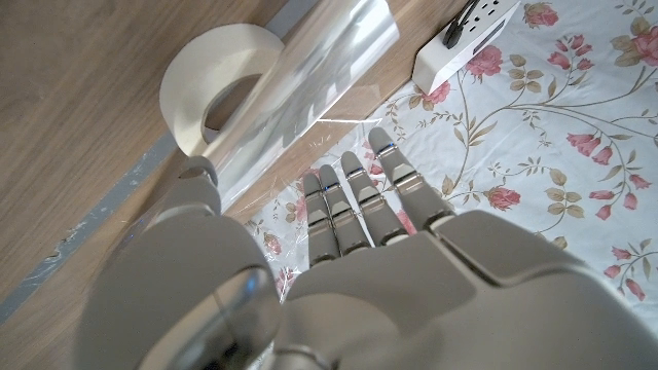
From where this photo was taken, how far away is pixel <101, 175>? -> 180 mm
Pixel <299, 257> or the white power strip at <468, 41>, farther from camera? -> Pixel <299, 257>
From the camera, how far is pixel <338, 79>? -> 137 mm
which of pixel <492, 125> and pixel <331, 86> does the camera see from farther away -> Pixel <492, 125>
